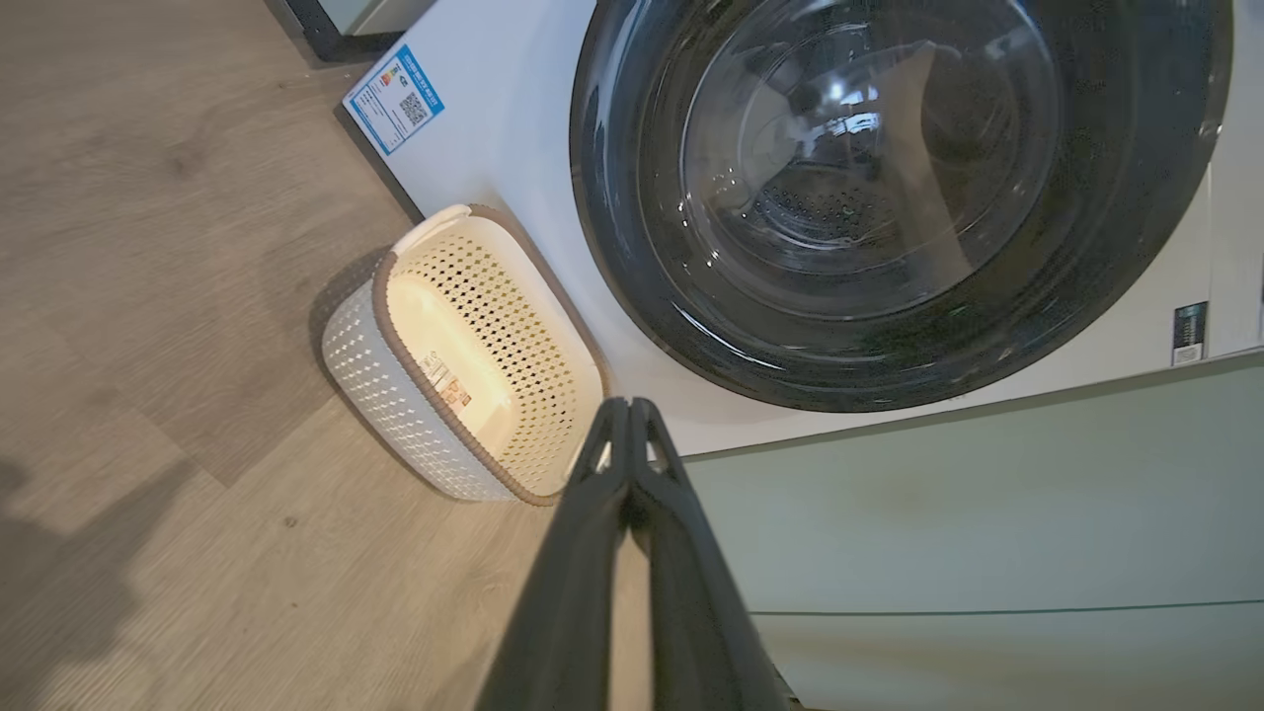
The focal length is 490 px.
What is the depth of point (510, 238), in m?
0.540
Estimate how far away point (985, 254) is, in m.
0.420
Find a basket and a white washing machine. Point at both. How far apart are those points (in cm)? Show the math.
Basket: pixel (462, 356), depth ≈ 60.4 cm
White washing machine: pixel (884, 213), depth ≈ 43.7 cm
Gap in the image plane ≈ 45.7 cm
Depth gap = 60.4 − 43.7 = 16.7 cm
Distance = √(gap in the image plane² + depth gap²) = √(45.7² + 16.7²) = 48.7 cm
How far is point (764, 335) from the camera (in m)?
0.498
